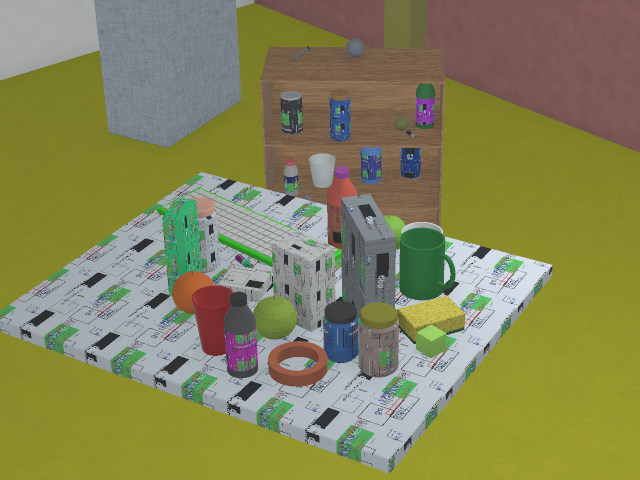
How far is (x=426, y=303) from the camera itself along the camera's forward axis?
242.9 centimetres

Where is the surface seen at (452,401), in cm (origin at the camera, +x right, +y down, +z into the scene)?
(35.9, 43.7, 348.9)

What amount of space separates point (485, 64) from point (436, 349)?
10.038 feet

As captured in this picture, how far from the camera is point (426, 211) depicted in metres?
4.296

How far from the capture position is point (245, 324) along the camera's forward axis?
2247mm

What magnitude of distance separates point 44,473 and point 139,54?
6.419 ft

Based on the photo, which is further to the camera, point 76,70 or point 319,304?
point 76,70

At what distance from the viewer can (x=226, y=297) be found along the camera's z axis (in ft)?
7.744

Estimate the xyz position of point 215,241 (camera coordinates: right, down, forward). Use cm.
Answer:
(-21.0, 0.3, 259.1)

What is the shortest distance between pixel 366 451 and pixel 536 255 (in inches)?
84.40

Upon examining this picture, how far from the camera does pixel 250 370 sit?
2297 mm

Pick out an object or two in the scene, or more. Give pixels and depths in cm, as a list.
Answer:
- bottle (240,338): 225.6 cm

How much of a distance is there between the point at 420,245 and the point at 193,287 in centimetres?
45.8

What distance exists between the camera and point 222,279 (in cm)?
253.9

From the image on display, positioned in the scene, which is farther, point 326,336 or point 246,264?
point 246,264

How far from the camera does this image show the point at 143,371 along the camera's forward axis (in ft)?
7.625

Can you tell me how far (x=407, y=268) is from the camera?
2.488 metres
